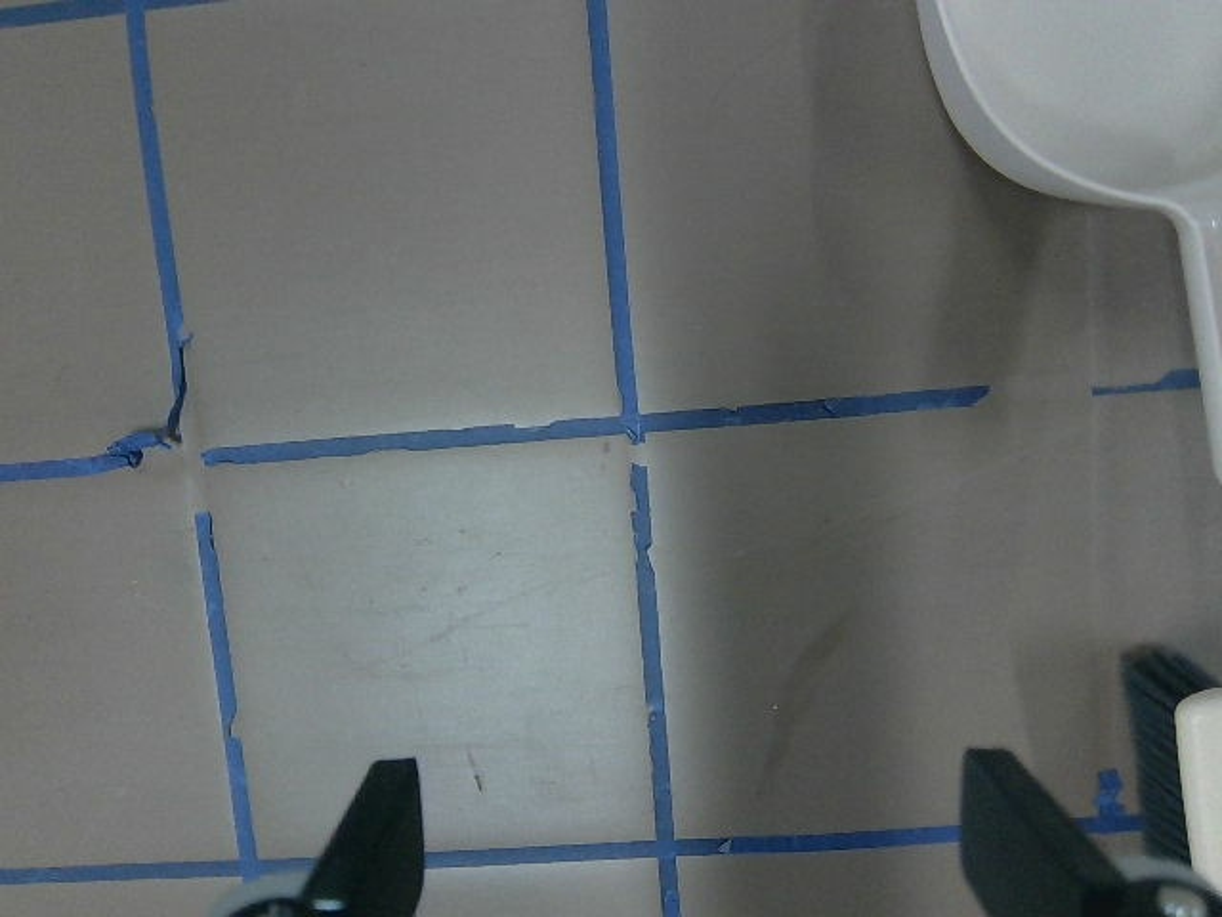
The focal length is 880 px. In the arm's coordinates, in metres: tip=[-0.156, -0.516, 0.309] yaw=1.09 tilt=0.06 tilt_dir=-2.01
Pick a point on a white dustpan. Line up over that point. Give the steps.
White dustpan: at (1089, 100)
Going straight down, the gripper lands at: (673, 505)
Error right in the image ≈ 0.206 m
Error up in the image ≈ 0.202 m
Image right, in the arm's axes = (cos(yaw), sin(yaw)) = (cos(1.09), sin(1.09)) = (0.462, 0.887)
Image up, in the arm's axes = (-sin(yaw), cos(yaw)) = (-0.887, 0.462)
Move = error right × image right + error up × image up = 0.206 × (0.462, 0.887) + 0.202 × (-0.887, 0.462) = (-0.084, 0.276) m
Goal = tip + move = (-0.156, -0.516) + (-0.084, 0.276) = (-0.240, -0.240) m
Length of the move = √((-0.084)² + 0.276²) = 0.288 m
Lined up already (within 0.02 m)? 0.288 ≥ 0.02, so no
